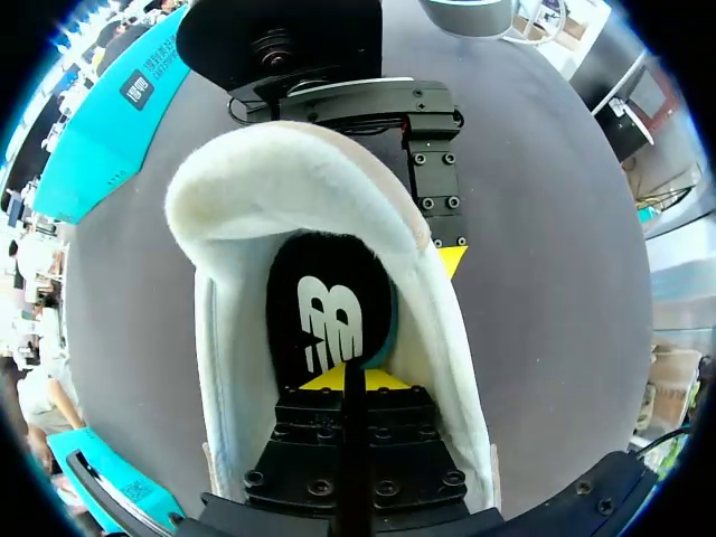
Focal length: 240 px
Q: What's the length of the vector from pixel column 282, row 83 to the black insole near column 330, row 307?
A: Estimated: 10.3 centimetres.
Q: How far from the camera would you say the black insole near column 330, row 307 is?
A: 10.0 centimetres, roughly.
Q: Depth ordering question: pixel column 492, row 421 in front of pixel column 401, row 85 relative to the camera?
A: no
